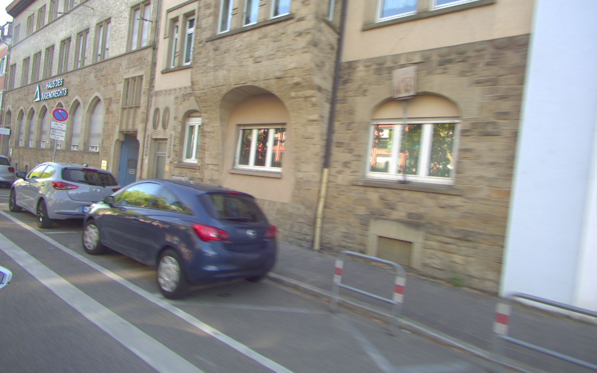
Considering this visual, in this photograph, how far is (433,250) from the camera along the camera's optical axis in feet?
20.5

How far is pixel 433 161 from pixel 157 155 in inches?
427

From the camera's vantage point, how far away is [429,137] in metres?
6.71

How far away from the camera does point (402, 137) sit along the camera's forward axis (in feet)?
23.9

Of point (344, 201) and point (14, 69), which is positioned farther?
point (14, 69)

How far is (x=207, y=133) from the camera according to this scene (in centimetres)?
1003

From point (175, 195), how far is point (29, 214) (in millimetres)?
7135

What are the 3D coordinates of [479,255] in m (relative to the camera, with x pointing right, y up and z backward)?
(3.39, -1.10, -5.79)

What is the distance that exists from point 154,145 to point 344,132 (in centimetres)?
909

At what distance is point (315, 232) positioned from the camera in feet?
25.4

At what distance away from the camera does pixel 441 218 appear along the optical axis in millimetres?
6232

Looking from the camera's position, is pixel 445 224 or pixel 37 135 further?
pixel 37 135

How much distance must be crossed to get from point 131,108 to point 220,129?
23.1 feet

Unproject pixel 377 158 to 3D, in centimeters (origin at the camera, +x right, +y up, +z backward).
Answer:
(194, 88, -770)

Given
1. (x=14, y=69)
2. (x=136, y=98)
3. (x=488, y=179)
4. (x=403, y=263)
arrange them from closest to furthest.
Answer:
(x=488, y=179) < (x=403, y=263) < (x=136, y=98) < (x=14, y=69)

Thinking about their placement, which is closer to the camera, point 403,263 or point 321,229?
point 403,263

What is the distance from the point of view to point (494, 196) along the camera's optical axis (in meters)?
5.72

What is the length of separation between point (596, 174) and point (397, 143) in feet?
11.2

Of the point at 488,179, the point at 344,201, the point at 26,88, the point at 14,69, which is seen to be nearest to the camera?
the point at 488,179

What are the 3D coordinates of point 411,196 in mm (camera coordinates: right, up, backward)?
(2403, -30, -6605)

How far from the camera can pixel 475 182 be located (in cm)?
594

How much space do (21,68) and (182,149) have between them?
2321cm

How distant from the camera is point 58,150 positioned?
18.8m
